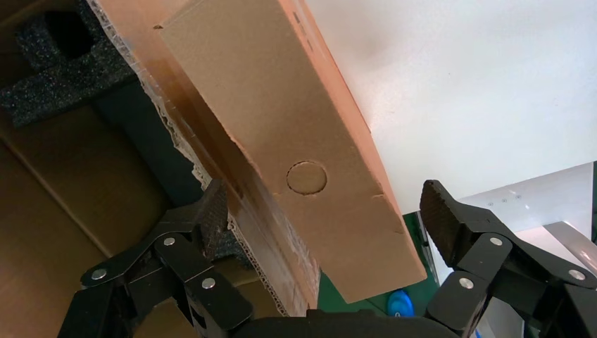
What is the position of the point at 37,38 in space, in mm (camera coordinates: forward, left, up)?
(313, 270, 139)

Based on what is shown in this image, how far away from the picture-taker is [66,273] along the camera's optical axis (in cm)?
39.0

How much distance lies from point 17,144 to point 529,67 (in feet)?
2.023

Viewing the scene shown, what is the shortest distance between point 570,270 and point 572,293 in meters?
0.012

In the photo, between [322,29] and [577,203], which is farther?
[577,203]

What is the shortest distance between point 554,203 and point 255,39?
3.310 feet

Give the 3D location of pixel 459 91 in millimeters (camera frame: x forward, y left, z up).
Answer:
(369, -194, 99)

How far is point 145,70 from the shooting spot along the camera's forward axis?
177mm

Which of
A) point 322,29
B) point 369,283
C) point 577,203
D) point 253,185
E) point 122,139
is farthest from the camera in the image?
point 577,203

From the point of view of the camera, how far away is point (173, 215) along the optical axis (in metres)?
0.125

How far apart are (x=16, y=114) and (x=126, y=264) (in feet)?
1.257

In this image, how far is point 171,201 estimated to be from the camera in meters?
0.538

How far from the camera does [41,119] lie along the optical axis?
35.5cm

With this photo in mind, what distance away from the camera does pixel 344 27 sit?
0.338 metres

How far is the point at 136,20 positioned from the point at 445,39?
312 mm

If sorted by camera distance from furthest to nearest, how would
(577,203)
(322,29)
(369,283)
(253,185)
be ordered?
(577,203)
(322,29)
(253,185)
(369,283)

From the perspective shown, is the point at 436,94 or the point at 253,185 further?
the point at 436,94

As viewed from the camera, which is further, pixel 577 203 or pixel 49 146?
pixel 577 203

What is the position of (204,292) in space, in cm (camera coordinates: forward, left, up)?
(8.4, 2.6, -3.3)

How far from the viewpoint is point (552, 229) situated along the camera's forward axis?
0.843 meters

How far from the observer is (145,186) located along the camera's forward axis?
1.641 ft

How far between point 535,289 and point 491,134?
35.6 cm

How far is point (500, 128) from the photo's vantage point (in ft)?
1.275
